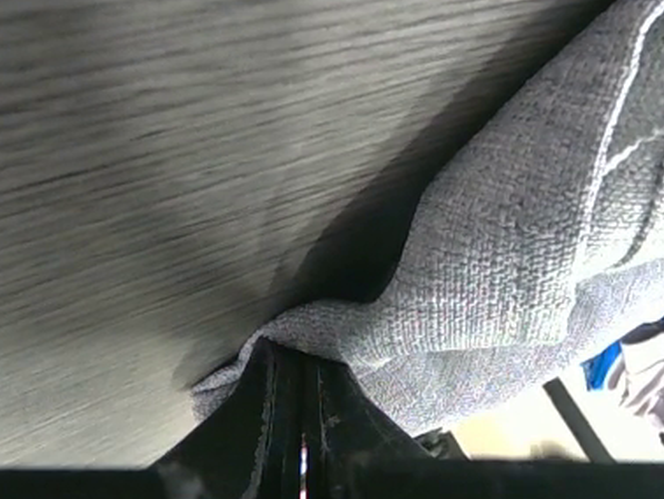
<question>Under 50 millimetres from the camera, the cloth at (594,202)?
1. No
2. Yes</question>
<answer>1</answer>
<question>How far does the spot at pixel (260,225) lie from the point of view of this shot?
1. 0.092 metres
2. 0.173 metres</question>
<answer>1</answer>
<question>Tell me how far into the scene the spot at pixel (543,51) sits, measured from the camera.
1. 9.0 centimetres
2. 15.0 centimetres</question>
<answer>1</answer>
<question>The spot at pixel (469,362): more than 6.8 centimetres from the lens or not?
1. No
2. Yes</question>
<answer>2</answer>
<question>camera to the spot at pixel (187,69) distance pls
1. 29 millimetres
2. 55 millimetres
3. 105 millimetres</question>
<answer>2</answer>
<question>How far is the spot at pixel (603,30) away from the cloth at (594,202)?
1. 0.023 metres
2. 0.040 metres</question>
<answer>1</answer>
